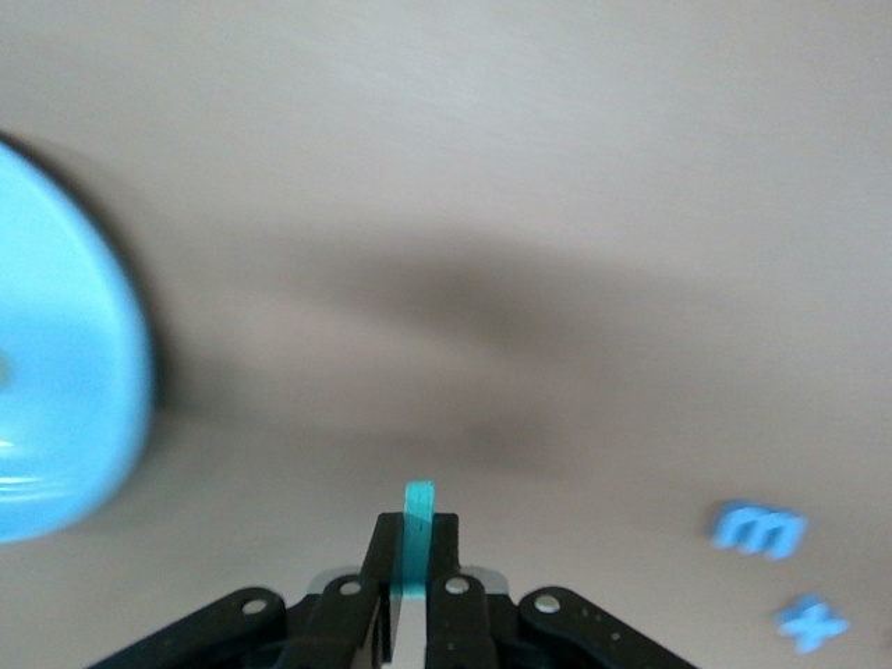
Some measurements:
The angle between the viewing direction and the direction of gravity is 17 deg.
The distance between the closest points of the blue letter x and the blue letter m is 36 mm.
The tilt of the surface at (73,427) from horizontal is 9 deg.
